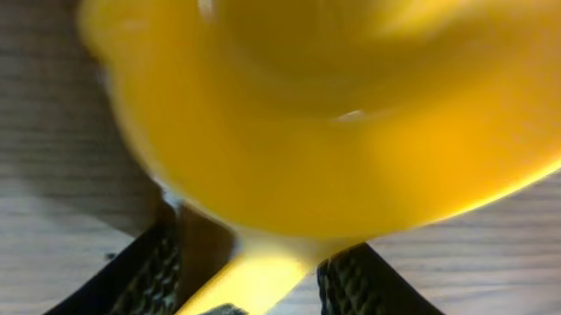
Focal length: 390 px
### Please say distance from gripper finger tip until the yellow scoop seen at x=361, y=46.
roughly 5.5cm

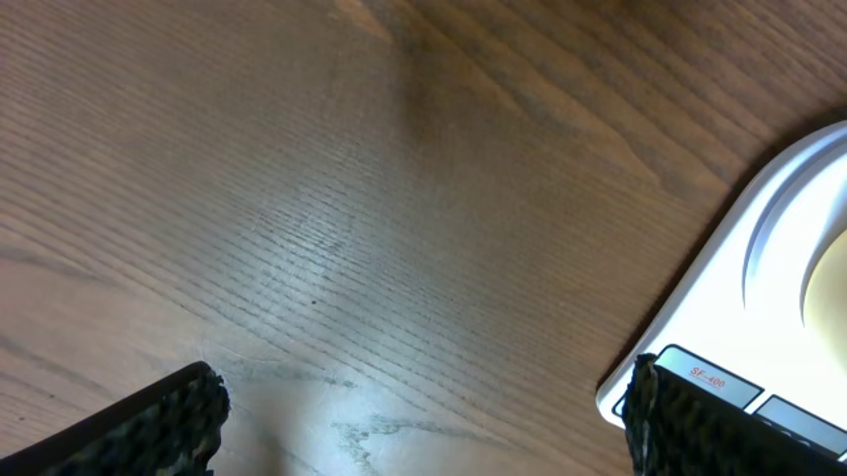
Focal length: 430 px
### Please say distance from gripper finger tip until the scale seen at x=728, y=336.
roughly 21.3cm

